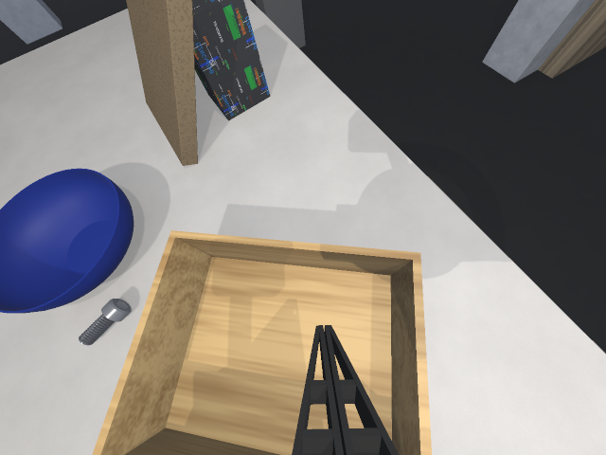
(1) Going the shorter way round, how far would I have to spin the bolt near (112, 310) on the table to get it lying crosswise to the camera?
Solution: 49 deg
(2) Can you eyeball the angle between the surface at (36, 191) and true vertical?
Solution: 6 deg
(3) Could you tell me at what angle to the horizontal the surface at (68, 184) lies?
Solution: 72 deg
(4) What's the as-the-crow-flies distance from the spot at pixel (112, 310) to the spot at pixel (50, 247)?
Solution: 4.4 inches
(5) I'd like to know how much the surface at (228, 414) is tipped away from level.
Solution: 0 deg
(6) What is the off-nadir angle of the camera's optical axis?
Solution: 23 deg
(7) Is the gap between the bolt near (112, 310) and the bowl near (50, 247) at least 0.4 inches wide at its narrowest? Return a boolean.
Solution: true
